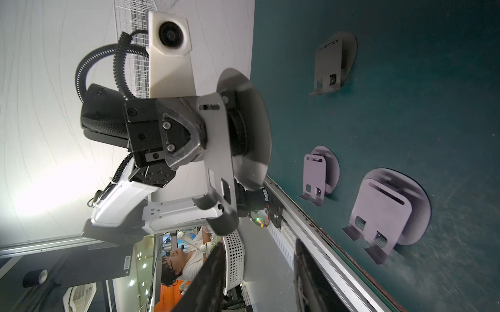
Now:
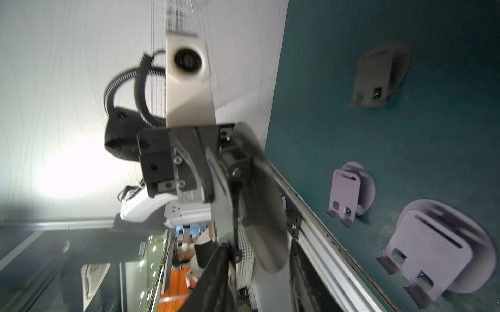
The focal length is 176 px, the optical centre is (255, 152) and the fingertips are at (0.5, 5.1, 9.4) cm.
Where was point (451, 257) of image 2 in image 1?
[397, 214]
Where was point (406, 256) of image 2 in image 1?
[366, 221]
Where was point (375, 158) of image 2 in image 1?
[337, 139]
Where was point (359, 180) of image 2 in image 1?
[325, 161]
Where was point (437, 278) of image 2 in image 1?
[389, 235]
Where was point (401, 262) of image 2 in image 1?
[363, 228]
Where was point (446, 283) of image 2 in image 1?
[396, 237]
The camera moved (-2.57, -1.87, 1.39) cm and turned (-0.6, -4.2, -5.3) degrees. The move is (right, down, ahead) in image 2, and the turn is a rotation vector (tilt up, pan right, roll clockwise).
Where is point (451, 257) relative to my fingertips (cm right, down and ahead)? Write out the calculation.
In image 1: (397, 214)
Lens distortion: small
With the camera's turn undone = (397, 214) rotated by (0.6, 4.2, 5.3) degrees = (412, 230)
Disparity in x = 412 − 451 = -39 px
Pixels from centre = 412 − 255 = 157 px
Depth = (focal length × move right − pixels from centre × move ahead) ÷ disparity = (176 × (-2.57) − 157 × 1.39) ÷ (-39) = (-452.32 − 218.23) ÷ (-39) = -670.55 ÷ (-39) = 17.2 cm
Right of the camera ≈ 19.1 cm
Down from the camera ≈ 9.7 cm
From the fingertips = (right, down, depth) − fingertips = (19.1, 9.7, 17.2) − (0.5, 5.1, 9.4) = (18.6, 4.6, 7.8) cm
Between the fingers? no
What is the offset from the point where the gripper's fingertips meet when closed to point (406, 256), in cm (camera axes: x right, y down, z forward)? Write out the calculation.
In image 1: (366, 221)
Lens distortion: small
With the camera's turn undone = (366, 221) rotated by (0.6, 4.2, 5.3) degrees = (377, 233)
Disparity in x = 377 − 406 = -29 px
Pixels from centre = 377 − 255 = 122 px
Depth = (focal length × move right − pixels from centre × move ahead) ÷ disparity = (176 × (-2.57) − 122 × 1.39) ÷ (-29) = (-452.32 − 169.58) ÷ (-29) = -621.9 ÷ (-29) = 21.4 cm
Right of the camera ≈ 18.4 cm
Down from the camera ≈ 12.0 cm
From the fingertips = (right, down, depth) − fingertips = (18.4, 12.0, 21.4) − (0.5, 5.1, 9.4) = (17.9, 6.9, 12.0) cm
Between the fingers? no
